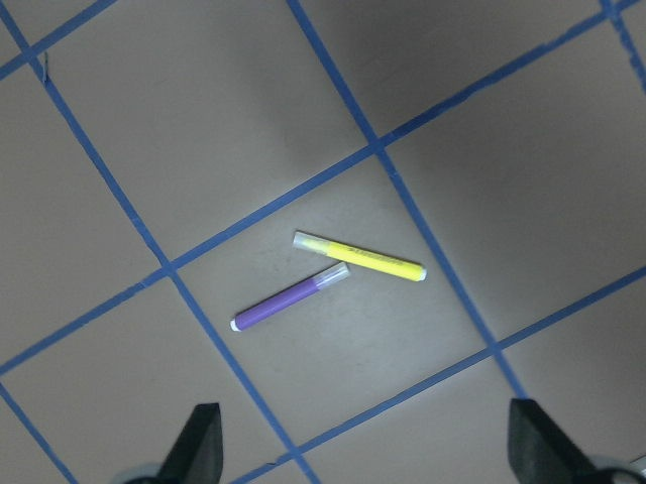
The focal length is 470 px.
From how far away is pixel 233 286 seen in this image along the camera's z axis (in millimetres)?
455

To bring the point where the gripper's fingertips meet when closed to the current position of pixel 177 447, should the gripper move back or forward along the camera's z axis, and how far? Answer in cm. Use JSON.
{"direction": "back", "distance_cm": 4.2}

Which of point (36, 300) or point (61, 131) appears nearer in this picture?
point (61, 131)

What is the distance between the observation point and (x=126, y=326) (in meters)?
0.462

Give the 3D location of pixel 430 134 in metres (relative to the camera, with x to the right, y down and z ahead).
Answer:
(0.094, -0.097, 0.426)

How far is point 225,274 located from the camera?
0.453 meters

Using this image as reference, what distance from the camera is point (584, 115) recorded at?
420 mm

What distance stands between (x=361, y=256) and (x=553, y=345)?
0.212m

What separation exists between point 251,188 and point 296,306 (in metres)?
0.122

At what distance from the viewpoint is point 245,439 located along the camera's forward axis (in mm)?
482

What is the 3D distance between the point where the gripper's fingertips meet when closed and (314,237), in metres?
0.287

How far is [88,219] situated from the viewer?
1.458 ft

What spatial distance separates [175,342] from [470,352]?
294mm

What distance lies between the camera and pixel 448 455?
18.92 inches

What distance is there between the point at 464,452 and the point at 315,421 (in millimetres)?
157

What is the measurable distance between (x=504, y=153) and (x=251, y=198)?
9.32 inches

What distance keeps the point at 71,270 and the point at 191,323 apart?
0.126 m

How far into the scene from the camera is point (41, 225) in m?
0.445

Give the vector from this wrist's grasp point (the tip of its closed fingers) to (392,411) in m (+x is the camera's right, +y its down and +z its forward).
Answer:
(0.054, 0.114, 0.312)

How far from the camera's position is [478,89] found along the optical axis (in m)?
0.416

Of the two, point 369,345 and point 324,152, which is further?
point 369,345

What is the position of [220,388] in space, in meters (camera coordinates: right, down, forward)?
(-0.108, 0.149, 0.472)

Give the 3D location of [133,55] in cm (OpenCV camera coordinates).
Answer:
(-17.4, -16.6, 41.8)

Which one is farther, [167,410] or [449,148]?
[167,410]

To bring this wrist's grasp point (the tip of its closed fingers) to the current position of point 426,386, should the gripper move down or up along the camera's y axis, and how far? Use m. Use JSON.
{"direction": "down", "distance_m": 0.087}
